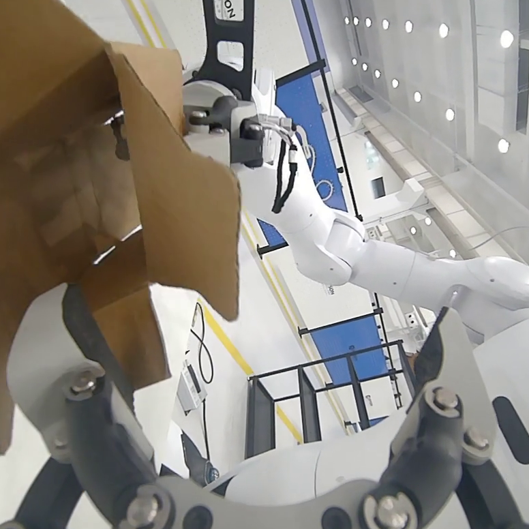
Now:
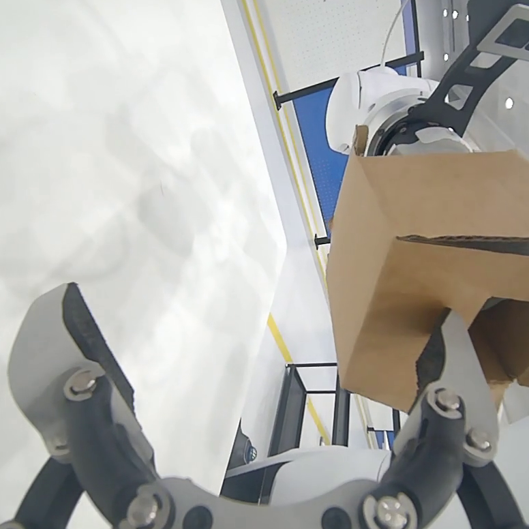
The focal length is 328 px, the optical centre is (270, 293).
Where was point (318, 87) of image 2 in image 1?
hidden
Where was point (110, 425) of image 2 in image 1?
on the gripper
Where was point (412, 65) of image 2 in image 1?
[317, 74]
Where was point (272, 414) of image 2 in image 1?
[242, 430]
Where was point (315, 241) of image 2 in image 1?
[259, 251]
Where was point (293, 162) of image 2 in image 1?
hidden
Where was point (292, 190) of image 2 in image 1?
hidden
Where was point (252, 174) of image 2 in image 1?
hidden
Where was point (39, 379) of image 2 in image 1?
on the gripper
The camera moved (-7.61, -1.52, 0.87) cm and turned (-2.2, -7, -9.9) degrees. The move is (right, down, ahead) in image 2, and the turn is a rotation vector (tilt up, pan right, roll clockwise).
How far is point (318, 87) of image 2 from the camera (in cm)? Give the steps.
Match in image 1: hidden, so can't triangulate
Depth by eye ≈ 263.9 cm
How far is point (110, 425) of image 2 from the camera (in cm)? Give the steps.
Match in image 1: it moves with the camera, so can't triangulate
Depth by eye ≈ 7.0 cm
